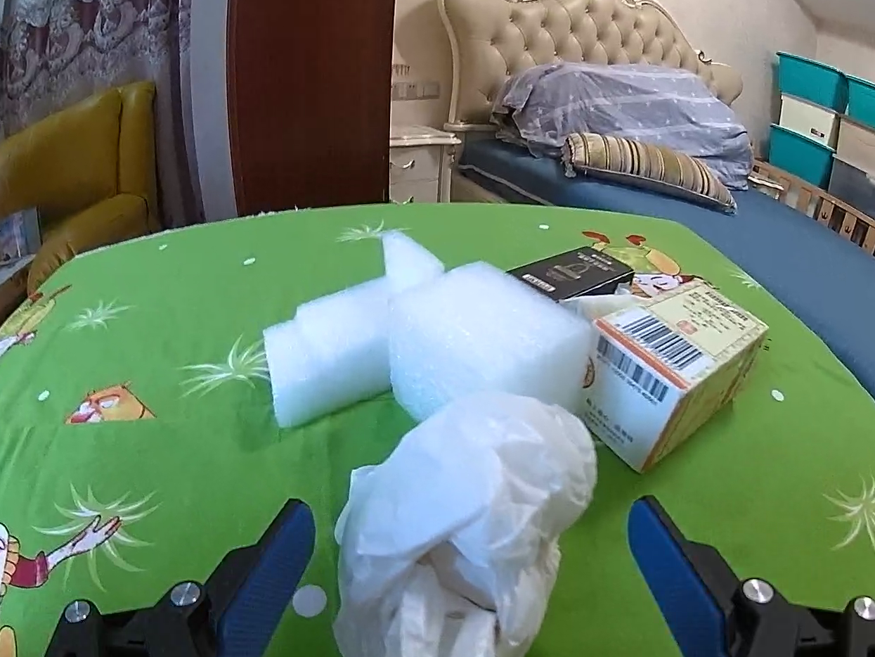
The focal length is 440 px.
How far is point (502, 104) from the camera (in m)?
1.41
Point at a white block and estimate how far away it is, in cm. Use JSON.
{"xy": [475, 330], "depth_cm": 14.4}
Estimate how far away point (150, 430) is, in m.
0.17
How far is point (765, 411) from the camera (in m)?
0.22
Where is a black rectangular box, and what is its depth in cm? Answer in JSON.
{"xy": [577, 273], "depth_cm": 23.6}
